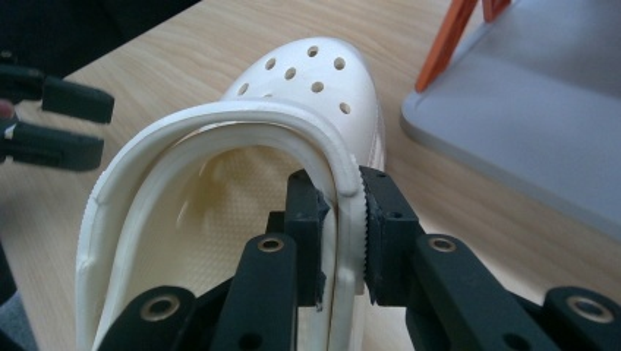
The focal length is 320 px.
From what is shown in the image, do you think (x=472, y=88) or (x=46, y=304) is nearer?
(x=46, y=304)

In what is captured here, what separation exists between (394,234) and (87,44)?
45.17 inches

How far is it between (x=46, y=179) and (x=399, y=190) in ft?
0.965

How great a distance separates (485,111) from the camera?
8.58 inches

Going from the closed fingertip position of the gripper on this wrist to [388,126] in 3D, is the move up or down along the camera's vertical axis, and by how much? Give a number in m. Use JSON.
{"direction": "up", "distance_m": 0.042}

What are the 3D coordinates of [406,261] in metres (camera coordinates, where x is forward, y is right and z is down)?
(0.076, 0.023, 0.020)

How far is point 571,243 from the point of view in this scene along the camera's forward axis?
16.8cm

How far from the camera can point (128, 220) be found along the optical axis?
0.100 m

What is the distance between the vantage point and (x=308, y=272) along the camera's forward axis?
7.6cm

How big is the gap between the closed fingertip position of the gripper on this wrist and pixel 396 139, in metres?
0.130

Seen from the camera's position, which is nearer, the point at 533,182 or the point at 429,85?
the point at 533,182

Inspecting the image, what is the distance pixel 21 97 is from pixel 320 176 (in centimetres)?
23.0

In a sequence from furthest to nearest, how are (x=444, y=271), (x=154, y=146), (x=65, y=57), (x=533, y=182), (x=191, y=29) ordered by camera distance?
1. (x=65, y=57)
2. (x=191, y=29)
3. (x=533, y=182)
4. (x=154, y=146)
5. (x=444, y=271)

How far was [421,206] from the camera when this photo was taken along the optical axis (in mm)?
194

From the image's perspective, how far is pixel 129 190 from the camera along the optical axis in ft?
0.315

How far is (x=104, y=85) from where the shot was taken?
32.6cm

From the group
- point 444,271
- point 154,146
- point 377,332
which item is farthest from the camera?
point 377,332

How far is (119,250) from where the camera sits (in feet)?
0.329

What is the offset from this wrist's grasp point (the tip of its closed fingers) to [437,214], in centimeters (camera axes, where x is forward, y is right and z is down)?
(7.7, 6.7, 1.7)

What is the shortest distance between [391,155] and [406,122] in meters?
0.027

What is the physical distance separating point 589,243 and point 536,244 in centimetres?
2.6

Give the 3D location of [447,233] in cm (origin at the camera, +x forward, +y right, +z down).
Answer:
(18.2, 7.9, 3.3)

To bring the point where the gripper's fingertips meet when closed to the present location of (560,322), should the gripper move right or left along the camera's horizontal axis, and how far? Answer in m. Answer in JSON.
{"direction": "right", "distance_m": 0.034}

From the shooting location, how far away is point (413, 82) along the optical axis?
0.259 metres

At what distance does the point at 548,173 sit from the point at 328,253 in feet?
0.555

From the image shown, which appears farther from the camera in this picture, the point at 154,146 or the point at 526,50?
the point at 526,50

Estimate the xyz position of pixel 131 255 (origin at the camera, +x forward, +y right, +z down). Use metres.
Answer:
(0.102, -0.058, 0.026)
